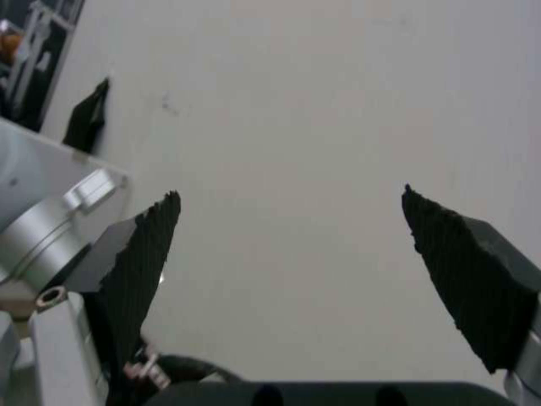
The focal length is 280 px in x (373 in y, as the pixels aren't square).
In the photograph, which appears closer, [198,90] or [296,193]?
[296,193]

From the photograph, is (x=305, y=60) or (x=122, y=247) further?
(x=305, y=60)

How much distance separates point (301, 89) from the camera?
2.226 ft

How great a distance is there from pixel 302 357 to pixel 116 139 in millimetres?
978

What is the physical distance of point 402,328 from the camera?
1.570ft

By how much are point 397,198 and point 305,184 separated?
197mm

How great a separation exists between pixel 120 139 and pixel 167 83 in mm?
287

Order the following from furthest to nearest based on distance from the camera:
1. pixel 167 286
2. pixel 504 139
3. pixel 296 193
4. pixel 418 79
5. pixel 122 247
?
pixel 167 286, pixel 296 193, pixel 418 79, pixel 504 139, pixel 122 247

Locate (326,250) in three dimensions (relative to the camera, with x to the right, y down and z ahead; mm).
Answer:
(117, 73, 578)

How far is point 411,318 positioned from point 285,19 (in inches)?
24.46

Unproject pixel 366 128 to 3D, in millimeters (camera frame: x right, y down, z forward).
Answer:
(201, -119, 575)

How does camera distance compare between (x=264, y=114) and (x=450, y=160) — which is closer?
(x=450, y=160)

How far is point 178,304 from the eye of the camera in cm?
78.2

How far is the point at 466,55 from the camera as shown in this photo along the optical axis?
0.50 m

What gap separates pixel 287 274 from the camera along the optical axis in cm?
61.7

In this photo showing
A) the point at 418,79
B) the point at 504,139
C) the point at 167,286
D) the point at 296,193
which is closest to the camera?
the point at 504,139

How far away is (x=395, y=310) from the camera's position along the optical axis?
1.604ft

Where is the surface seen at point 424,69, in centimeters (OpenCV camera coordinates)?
(30.1, -19.7, 53.4)

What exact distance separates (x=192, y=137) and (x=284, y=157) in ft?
1.14

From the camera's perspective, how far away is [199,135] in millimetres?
850

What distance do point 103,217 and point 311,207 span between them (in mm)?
738

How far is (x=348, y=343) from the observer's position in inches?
20.58

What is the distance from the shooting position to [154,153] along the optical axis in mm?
958
